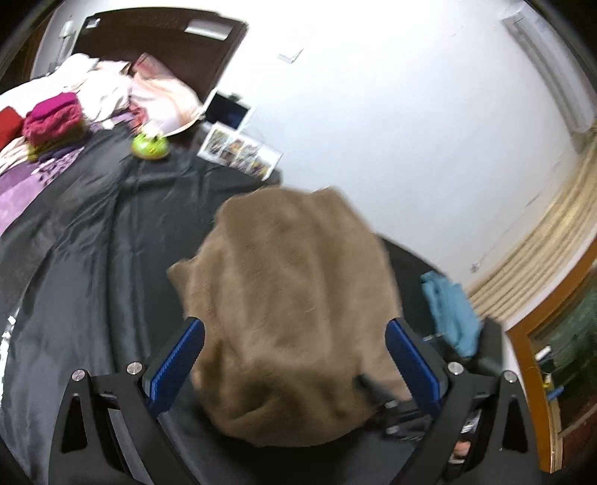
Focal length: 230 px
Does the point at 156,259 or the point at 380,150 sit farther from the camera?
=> point at 380,150
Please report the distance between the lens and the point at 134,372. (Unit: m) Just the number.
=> 0.059
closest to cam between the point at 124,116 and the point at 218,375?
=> point at 218,375
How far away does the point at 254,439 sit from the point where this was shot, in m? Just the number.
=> 0.125
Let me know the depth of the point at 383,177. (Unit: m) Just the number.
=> 0.983
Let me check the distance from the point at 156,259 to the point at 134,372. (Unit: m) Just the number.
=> 0.189
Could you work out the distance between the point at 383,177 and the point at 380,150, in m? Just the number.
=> 0.132
